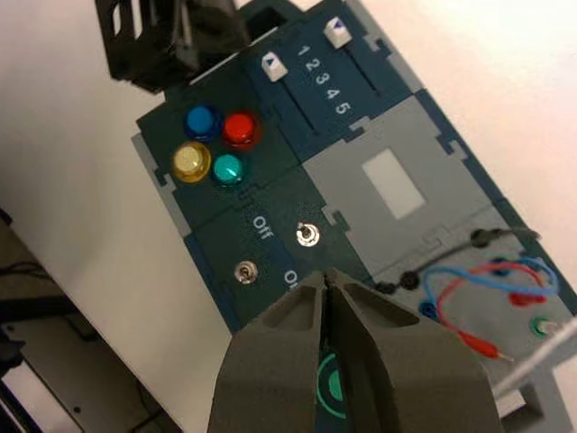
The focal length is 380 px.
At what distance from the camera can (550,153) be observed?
13.39 inches

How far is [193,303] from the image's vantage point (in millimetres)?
380

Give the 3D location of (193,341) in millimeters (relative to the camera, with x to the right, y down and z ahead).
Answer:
(-92, 122, 375)

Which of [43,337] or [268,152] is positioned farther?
[43,337]

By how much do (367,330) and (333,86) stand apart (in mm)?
249

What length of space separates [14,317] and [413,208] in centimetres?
55.2

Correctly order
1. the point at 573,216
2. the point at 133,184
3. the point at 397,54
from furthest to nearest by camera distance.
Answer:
the point at 133,184 > the point at 573,216 > the point at 397,54

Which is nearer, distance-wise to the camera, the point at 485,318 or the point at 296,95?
the point at 485,318

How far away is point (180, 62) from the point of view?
201mm

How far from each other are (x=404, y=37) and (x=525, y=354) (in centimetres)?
30.6

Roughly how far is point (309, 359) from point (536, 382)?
0.795 ft

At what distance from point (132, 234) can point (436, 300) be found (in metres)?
0.30

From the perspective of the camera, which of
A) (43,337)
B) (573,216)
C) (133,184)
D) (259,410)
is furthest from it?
(43,337)

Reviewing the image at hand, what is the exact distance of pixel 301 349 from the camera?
7.8 centimetres

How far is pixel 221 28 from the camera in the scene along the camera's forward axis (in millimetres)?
258

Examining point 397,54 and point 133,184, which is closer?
point 397,54

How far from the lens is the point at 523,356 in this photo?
24.4 centimetres

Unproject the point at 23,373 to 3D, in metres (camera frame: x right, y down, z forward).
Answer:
(-0.331, 0.198, 0.485)

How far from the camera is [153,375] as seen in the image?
37.9 centimetres

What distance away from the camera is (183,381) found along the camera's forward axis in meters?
0.37

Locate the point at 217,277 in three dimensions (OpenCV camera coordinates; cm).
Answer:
(-5.3, 4.6, 29.2)

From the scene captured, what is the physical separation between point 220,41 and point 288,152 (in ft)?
0.31

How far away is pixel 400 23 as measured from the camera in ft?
1.26
